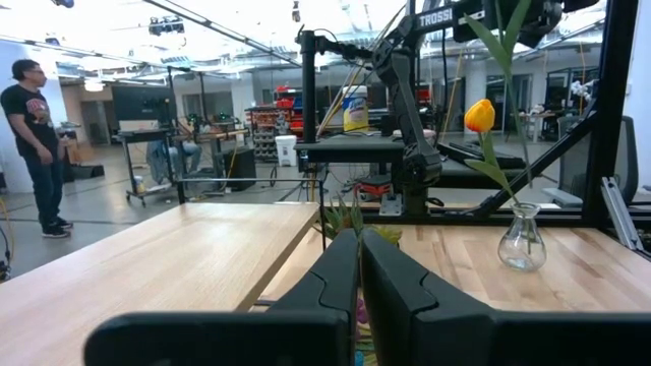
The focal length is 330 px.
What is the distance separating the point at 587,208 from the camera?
0.680m

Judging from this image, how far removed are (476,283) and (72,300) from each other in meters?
0.489

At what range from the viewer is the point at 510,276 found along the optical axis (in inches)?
20.23

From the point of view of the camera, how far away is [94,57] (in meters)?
4.346

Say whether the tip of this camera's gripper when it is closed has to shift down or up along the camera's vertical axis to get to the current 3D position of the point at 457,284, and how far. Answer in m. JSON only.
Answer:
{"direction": "down", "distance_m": 0.129}

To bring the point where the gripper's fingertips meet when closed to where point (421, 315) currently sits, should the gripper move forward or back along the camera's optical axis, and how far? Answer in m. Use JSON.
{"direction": "back", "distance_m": 0.053}

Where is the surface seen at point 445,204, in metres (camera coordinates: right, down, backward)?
(0.292, 0.047, -0.825)

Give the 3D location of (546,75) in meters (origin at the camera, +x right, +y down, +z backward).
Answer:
(2.602, -1.317, -3.884)

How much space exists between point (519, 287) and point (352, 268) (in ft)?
1.655

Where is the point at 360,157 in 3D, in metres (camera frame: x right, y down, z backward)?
(0.109, -0.098, -1.117)

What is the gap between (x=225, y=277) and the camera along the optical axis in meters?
0.247

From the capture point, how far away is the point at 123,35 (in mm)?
4311

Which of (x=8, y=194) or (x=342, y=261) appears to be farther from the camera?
(x=8, y=194)

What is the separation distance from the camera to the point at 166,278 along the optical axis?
0.813ft

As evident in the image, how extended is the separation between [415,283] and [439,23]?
2.250 ft

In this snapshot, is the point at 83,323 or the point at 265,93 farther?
the point at 265,93

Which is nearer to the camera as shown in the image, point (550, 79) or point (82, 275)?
point (82, 275)

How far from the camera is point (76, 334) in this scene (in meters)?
0.174

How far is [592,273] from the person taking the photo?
504 mm

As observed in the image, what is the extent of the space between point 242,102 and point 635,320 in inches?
188.36

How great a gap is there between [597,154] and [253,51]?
4.417m

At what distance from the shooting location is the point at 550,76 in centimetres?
388.4

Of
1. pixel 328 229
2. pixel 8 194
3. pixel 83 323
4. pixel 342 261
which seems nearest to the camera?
pixel 342 261

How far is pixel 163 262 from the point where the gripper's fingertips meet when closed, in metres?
0.226

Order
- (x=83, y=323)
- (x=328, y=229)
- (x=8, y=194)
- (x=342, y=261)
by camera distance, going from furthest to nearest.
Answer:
1. (x=8, y=194)
2. (x=328, y=229)
3. (x=83, y=323)
4. (x=342, y=261)

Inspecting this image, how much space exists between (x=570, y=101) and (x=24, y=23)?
6600mm

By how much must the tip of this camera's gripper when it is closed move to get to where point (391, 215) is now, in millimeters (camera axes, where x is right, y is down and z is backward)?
(138, 49, -670)
